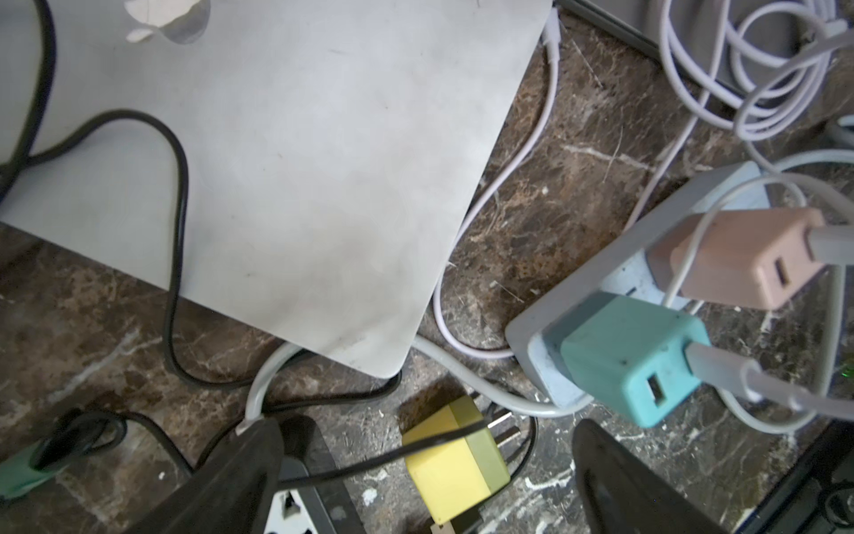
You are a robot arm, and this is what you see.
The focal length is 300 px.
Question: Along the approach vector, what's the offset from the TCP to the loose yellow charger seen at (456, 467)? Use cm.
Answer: 2.8 cm

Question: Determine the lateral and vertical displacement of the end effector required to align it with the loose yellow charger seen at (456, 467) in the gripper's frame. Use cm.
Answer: right by 1.7 cm, then down by 6.3 cm

